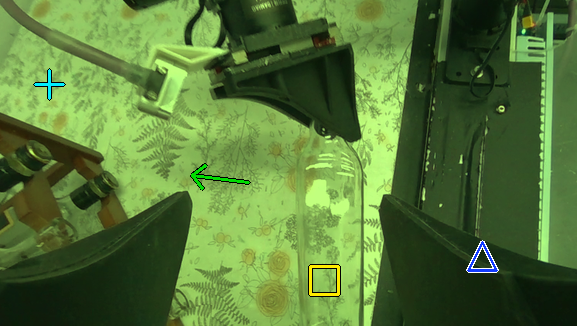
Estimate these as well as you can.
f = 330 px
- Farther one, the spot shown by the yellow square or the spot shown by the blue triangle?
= spot shown by the yellow square
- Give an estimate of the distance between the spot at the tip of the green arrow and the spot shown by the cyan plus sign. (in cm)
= 33.5
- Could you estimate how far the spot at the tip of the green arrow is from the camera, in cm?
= 45.7
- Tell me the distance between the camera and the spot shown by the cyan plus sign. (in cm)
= 56.5
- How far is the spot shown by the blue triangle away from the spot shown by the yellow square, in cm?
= 32.2
